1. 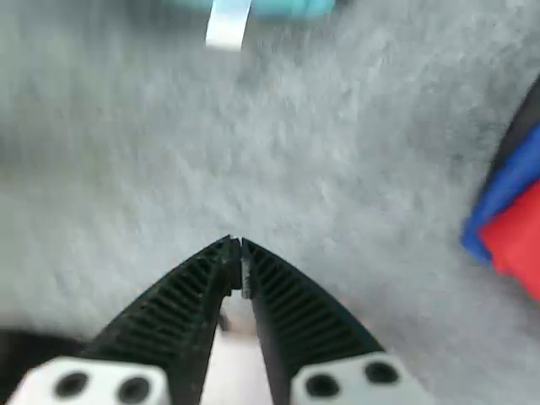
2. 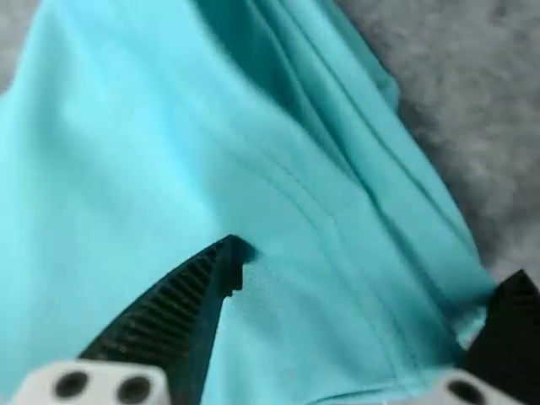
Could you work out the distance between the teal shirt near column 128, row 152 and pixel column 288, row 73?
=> 5.8 cm.
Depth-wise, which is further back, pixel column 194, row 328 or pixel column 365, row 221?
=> Pixel column 365, row 221.
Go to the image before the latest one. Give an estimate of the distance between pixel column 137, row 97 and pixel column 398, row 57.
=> 12.1 cm.
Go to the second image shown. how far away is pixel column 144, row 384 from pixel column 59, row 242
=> 8.3 cm.
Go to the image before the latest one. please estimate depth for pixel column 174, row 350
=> 8.5 cm.
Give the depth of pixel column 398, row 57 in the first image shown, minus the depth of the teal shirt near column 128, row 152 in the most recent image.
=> 4.5 cm.
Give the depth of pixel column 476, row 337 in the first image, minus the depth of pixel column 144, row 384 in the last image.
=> 16.8 cm.
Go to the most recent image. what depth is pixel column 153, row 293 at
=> 10.1 cm.
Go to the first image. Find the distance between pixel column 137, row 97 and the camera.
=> 18.3 cm.
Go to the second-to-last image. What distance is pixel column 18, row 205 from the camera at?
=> 21.1 cm.
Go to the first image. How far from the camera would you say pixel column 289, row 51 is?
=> 17.0 cm.
